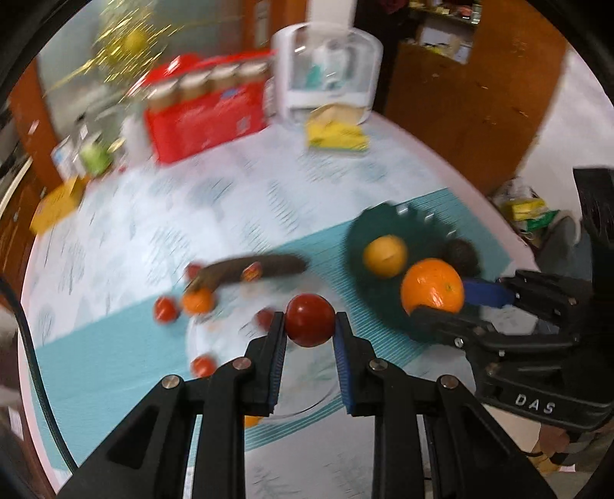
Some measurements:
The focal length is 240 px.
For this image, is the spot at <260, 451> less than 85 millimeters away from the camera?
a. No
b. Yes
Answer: a. No
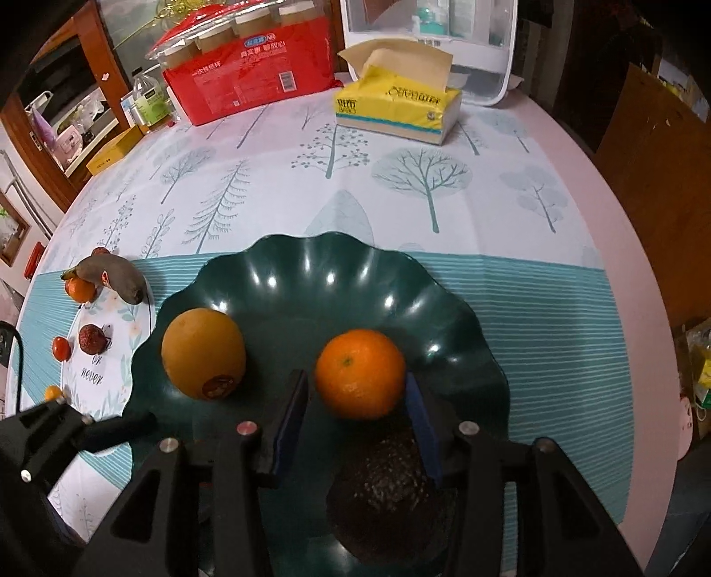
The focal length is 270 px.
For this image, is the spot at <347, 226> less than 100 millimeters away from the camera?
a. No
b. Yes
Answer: a. No
